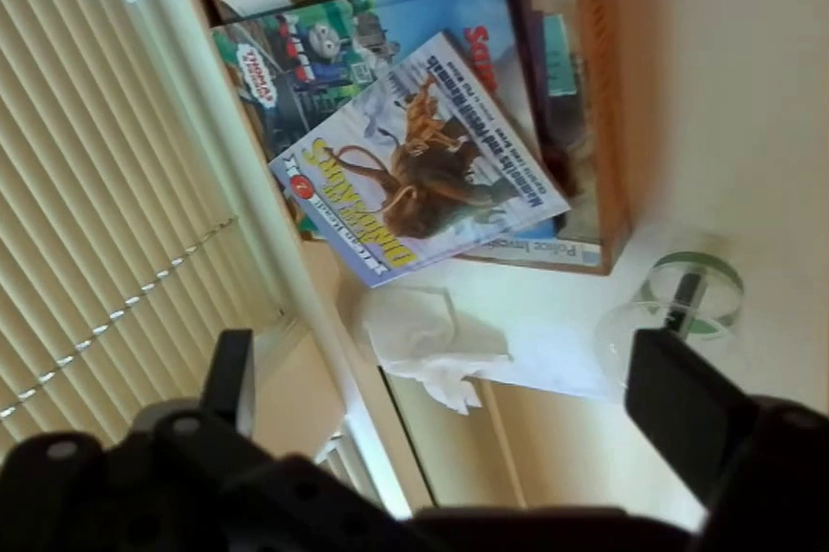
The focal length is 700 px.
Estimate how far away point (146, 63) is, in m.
0.58
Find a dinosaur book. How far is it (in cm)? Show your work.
Location: (416, 179)
Opposite edges: (356, 96), (469, 249)
Apparent span = sqrt((469 - 356)^2 + (249 - 96)^2) = 190 px
Actual span: about 14.8 cm
Distance from the camera = focal length * actual span / apparent span = 700 * 14.8 / 190 = 54.5 cm
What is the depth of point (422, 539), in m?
0.08
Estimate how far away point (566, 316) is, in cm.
61.7
